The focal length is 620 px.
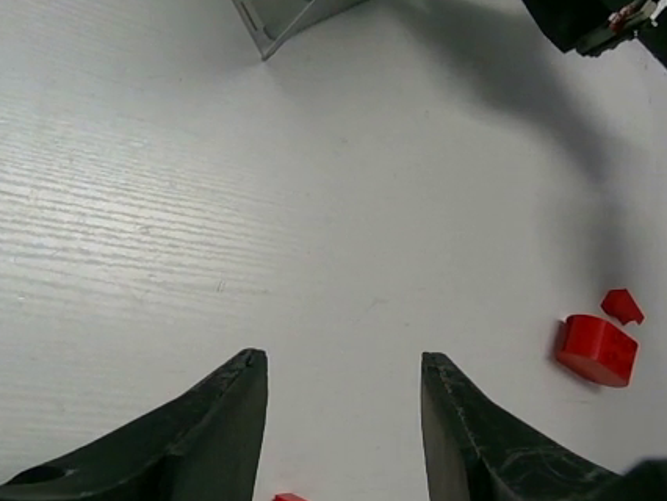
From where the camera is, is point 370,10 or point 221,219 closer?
point 221,219

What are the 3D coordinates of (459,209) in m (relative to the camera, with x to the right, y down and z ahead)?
(0.088, -0.029, 0.427)

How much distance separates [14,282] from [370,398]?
20.3 centimetres

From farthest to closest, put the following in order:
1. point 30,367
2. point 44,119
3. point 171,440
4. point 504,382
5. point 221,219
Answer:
point 504,382 > point 221,219 > point 44,119 > point 30,367 > point 171,440

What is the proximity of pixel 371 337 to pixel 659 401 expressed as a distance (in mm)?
294

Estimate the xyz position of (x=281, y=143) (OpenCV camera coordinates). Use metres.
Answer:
(-0.030, -0.063, 0.369)

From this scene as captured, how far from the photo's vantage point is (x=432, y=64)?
43.4cm

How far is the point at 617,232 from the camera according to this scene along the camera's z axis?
50.5cm

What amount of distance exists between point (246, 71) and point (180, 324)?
151mm

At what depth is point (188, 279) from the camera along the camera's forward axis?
0.33 meters

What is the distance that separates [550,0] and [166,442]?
1.307 ft

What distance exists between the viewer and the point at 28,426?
0.937 ft

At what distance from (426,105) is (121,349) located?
25.4cm

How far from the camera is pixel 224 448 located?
110 mm

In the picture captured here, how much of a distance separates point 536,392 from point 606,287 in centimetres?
11.7

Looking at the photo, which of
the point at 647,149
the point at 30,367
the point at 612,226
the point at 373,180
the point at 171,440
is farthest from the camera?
the point at 647,149

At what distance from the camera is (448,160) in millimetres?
428

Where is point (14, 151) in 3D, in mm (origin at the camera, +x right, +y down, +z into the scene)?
(-151, -47, 302)

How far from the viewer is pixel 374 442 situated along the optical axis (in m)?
0.37

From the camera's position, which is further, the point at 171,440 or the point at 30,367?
the point at 30,367

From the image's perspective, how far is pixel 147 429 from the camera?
0.309ft

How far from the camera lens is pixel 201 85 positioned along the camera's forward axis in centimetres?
35.1

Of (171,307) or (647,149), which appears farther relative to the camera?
(647,149)
